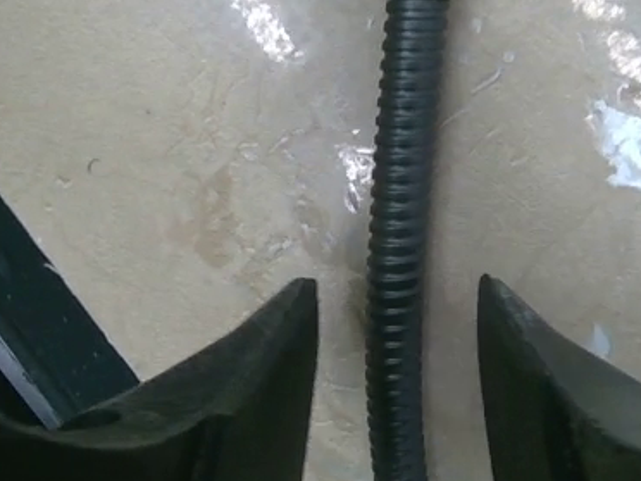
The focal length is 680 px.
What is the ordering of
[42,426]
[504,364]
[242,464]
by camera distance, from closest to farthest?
[242,464], [504,364], [42,426]

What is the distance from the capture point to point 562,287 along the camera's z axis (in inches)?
6.16

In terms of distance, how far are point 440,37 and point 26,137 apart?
110 mm

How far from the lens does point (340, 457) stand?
0.18 meters

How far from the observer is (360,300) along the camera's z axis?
17.1cm

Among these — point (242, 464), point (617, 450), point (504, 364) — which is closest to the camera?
point (617, 450)

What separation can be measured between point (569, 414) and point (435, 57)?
0.296 ft

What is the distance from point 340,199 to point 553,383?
0.292ft

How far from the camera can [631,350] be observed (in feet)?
0.51

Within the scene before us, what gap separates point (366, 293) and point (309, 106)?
4.8cm

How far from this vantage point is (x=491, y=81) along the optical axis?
149mm

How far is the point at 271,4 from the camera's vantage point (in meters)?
0.16

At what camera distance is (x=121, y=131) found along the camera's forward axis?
0.577 ft

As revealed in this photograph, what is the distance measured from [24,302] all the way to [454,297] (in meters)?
0.12

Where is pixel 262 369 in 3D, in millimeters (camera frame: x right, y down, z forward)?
(-8, 18, 95)

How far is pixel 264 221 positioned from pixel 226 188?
1.2 centimetres

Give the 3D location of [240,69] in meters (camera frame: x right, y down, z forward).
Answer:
(-0.019, -0.041, 0.164)

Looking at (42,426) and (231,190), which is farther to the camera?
(42,426)

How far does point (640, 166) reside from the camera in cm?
14.5

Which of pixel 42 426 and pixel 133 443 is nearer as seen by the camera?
pixel 133 443

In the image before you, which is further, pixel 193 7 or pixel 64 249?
pixel 64 249

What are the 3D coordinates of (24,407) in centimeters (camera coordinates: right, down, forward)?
(-8.4, 4.8, 20.6)

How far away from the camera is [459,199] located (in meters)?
0.16
